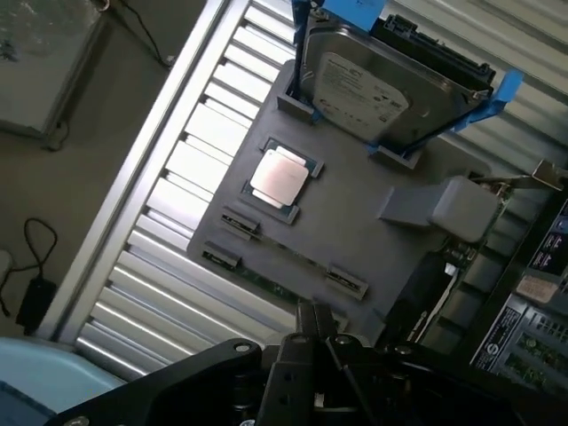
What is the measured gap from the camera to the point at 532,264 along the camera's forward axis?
305 mm

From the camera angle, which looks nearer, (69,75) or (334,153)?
(334,153)

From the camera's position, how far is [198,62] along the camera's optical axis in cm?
33.3

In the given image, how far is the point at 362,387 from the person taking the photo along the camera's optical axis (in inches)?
3.20

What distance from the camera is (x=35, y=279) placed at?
1.21 metres

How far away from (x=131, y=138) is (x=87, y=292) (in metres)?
0.96

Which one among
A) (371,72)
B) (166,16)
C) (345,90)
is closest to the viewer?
(371,72)

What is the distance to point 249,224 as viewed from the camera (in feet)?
0.99

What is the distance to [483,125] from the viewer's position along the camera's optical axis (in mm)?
326

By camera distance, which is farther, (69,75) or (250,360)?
(69,75)

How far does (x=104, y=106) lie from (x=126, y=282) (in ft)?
3.47

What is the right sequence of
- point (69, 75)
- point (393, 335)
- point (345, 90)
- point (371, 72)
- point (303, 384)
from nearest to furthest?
point (303, 384) → point (371, 72) → point (345, 90) → point (393, 335) → point (69, 75)

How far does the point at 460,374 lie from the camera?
9.0cm

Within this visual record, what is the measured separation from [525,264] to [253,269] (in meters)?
0.24

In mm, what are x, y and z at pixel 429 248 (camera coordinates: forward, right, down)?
(321, 135, 28)

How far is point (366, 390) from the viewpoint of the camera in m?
0.08

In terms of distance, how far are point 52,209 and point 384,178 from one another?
1.26 meters

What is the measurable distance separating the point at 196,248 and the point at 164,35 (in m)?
1.11

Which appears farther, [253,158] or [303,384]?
[253,158]

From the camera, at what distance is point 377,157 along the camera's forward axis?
305 millimetres

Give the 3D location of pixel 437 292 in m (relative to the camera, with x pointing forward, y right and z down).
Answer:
(0.251, 0.111, 0.054)

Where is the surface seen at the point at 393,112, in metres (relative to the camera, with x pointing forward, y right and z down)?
(0.228, 0.072, -0.069)

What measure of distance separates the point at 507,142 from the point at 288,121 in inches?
8.14
